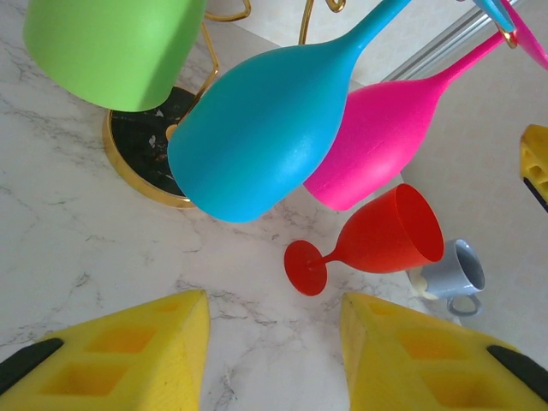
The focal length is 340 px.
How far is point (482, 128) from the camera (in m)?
0.677
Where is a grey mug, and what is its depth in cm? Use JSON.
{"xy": [449, 278], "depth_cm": 52.8}
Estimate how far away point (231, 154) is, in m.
0.175
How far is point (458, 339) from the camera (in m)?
0.066
